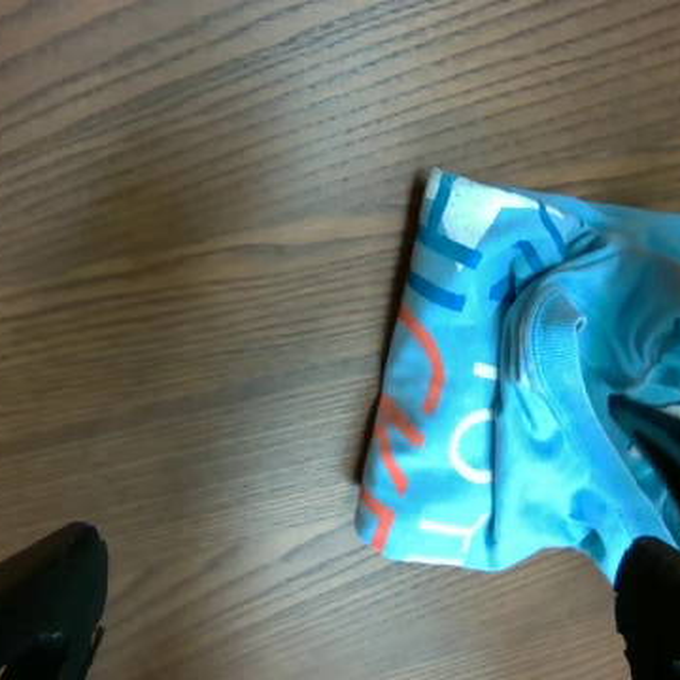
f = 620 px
[INFO] TCP lateral offset to the blue cloth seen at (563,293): 9 cm to the right
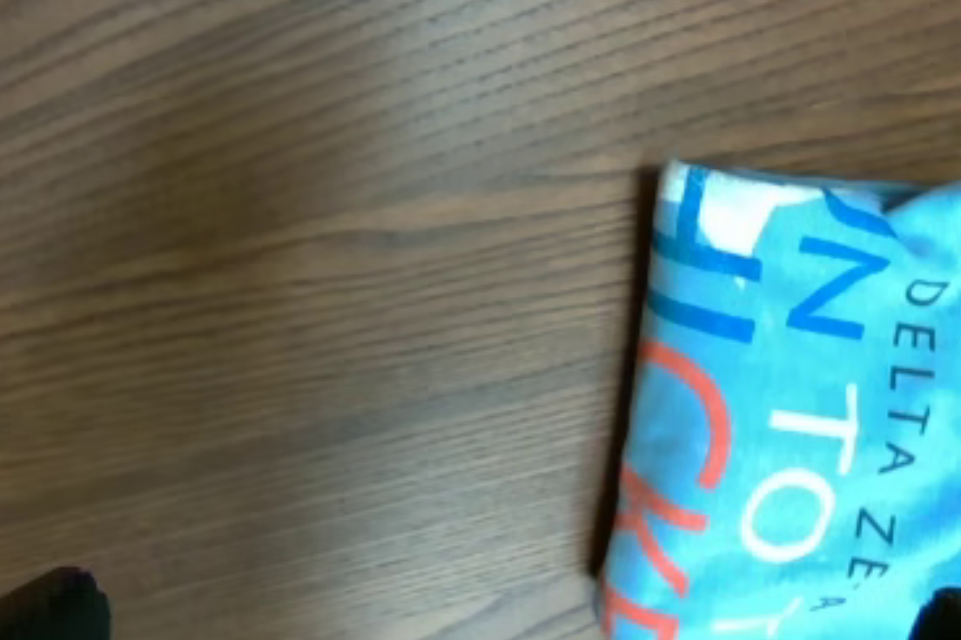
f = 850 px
[INFO] TCP lateral offset to the blue cloth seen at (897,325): 13 cm to the right
